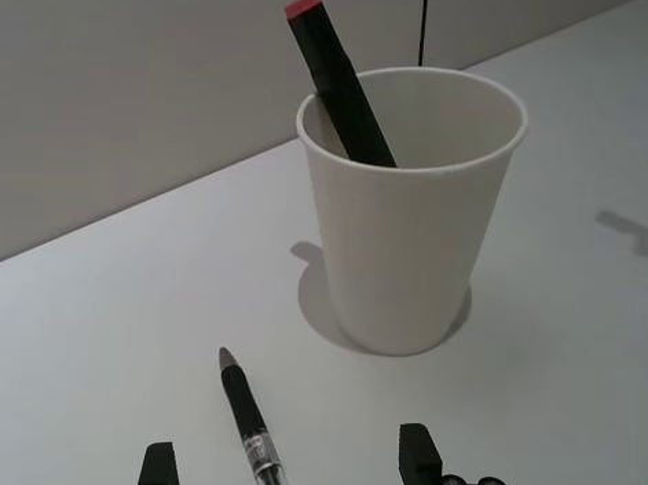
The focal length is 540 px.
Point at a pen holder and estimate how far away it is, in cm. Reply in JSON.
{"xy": [407, 219], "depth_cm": 20.8}
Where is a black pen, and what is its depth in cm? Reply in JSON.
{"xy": [252, 440], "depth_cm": 24.9}
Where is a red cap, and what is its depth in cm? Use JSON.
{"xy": [303, 6], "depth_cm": 21.2}
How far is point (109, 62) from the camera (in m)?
0.33
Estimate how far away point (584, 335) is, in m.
0.29
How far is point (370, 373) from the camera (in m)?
0.28
